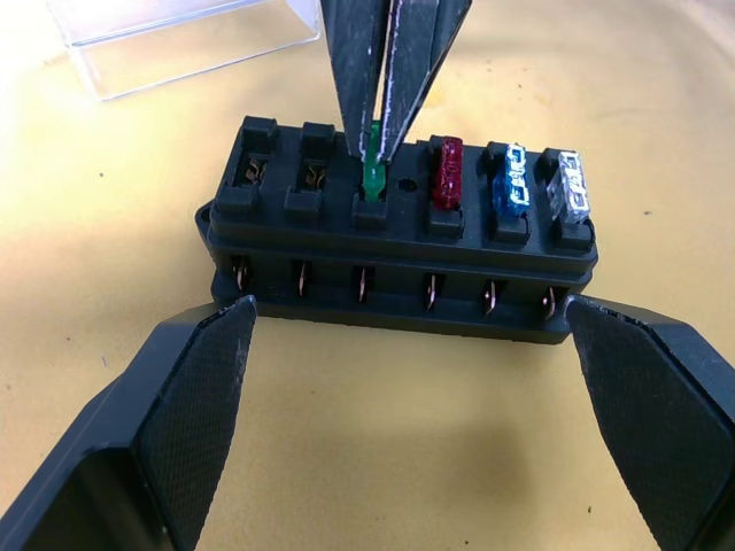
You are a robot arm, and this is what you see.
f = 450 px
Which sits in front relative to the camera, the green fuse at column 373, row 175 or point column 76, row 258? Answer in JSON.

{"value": "green fuse at column 373, row 175"}

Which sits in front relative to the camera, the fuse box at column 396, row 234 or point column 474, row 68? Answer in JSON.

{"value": "fuse box at column 396, row 234"}

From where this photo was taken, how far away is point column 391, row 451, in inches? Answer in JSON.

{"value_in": 4.2}

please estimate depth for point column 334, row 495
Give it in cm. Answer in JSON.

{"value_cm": 10.1}

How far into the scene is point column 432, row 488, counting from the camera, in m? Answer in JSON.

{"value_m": 0.103}

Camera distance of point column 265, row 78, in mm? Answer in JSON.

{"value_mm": 176}

